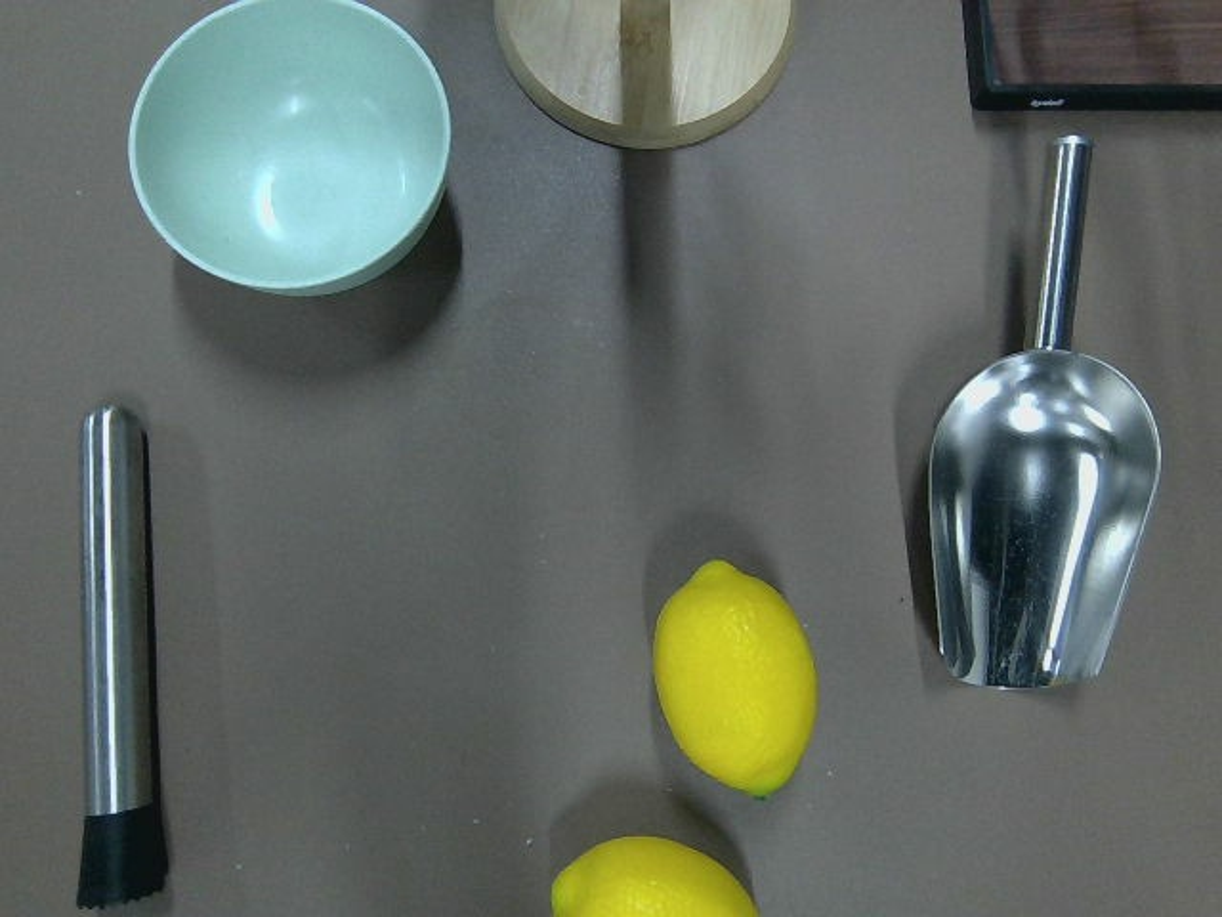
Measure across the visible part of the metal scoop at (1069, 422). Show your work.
Physical size ≈ 8.7 cm
Edge pixels: (962, 391), (1159, 449)
Size in pixels = √((1159 - 962)² + (449 - 391)²) = 205 px
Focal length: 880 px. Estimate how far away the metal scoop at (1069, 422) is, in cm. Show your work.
Depth = focal length × physical size / size in pixels = 880 × 8.7 / 205 = 37.3 cm
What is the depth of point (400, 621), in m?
0.394
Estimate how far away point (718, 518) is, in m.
0.404
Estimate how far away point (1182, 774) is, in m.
0.389
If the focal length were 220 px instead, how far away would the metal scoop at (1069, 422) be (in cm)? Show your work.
Depth = focal length × physical size / size in pixels = 220 × 8.7 / 205 = 9.3 cm
